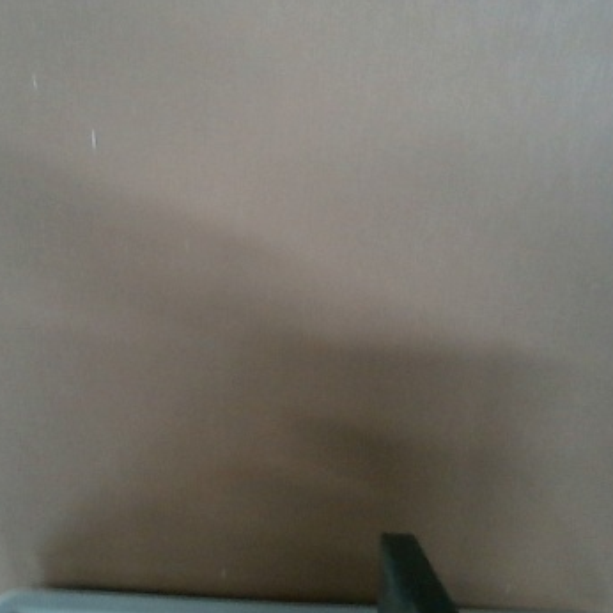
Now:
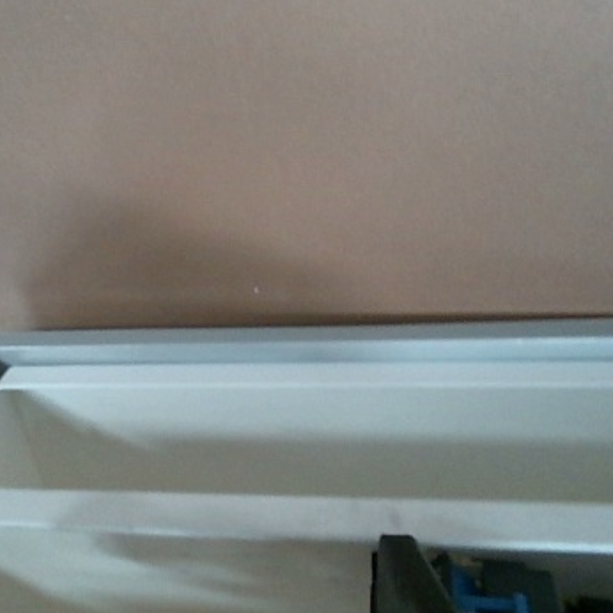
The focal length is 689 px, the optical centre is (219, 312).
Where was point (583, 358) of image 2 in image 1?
out of view
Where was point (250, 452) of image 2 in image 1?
out of view
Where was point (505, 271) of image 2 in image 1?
hidden
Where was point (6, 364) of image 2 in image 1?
out of view
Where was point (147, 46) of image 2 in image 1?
[160, 427]
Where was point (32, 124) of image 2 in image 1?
[67, 460]
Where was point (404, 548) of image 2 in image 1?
on the gripper
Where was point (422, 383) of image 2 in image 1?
out of view
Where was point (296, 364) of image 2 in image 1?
out of view
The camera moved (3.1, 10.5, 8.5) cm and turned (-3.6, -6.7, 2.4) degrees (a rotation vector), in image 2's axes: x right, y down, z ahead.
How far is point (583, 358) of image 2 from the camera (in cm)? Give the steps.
Match in image 1: out of view, so can't triangulate
Estimated depth: about 20.3 cm
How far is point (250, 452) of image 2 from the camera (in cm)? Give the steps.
Match in image 1: out of view, so can't triangulate
Estimated depth: about 23.4 cm
